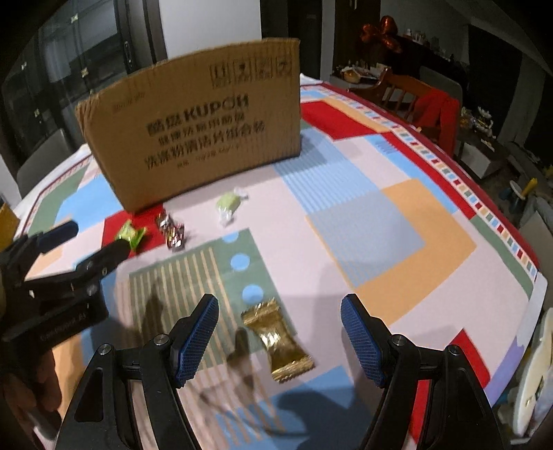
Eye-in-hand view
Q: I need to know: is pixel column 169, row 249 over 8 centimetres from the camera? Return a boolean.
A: True
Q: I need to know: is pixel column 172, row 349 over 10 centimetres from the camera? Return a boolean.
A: False
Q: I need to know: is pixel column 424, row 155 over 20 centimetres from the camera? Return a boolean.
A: True
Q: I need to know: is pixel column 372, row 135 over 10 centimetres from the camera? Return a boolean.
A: True
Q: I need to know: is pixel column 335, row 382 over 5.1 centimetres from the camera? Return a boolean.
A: True
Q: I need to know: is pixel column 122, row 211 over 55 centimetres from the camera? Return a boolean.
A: False
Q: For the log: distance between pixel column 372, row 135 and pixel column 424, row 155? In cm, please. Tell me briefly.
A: Around 10 centimetres.
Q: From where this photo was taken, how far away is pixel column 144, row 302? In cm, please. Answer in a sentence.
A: I'd estimate 16 centimetres.
